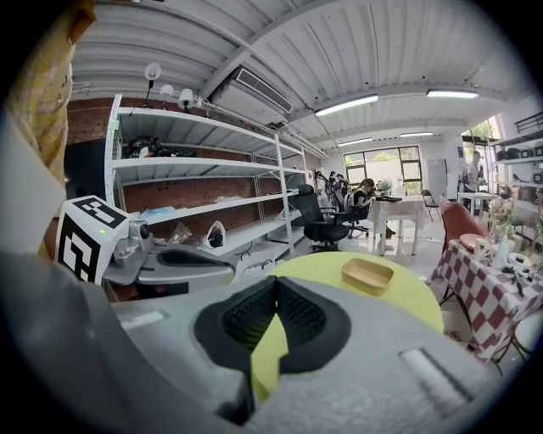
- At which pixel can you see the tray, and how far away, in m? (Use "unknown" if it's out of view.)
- 368,275, 0.37 meters
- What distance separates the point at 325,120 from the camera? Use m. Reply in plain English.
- From the lens, the point at 325,120 is about 3.05 meters away.
